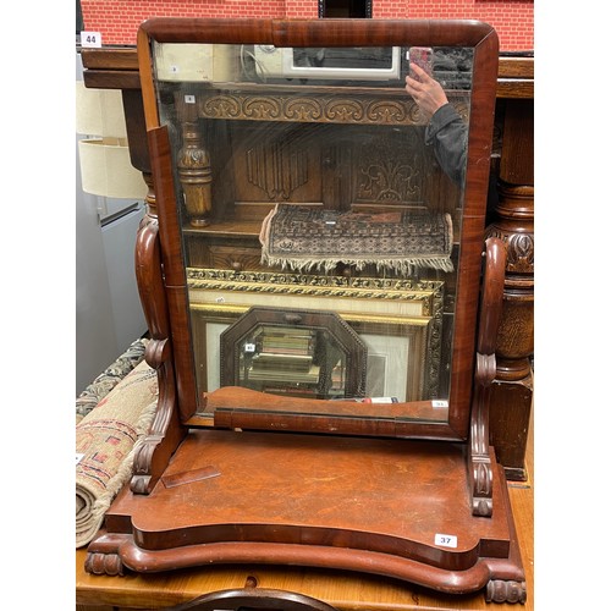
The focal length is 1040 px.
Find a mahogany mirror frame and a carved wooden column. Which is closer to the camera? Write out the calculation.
Mahogany mirror frame: at (472, 183), depth ≈ 157.8 cm
Carved wooden column: at (516, 290), depth ≈ 174.9 cm
Compare the depths: 157.8 < 174.9
Answer: mahogany mirror frame
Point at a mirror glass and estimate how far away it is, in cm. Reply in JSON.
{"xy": [317, 218], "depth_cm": 168.1}
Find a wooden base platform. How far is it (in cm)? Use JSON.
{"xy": [317, 511], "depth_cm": 162.7}
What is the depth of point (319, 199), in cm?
167.2
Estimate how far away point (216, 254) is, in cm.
171.8
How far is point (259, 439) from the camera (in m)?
1.829
